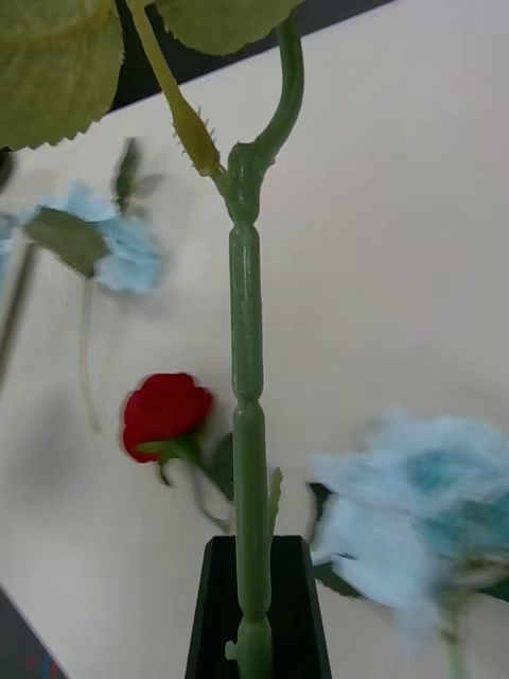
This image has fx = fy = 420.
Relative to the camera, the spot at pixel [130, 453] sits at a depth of 36.0cm.
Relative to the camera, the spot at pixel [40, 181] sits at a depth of 78.1cm.
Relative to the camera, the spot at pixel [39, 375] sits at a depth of 63.1cm.
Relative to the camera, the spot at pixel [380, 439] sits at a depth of 29.7cm.
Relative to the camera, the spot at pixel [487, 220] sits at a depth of 28.1cm.
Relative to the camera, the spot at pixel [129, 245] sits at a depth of 46.3cm.
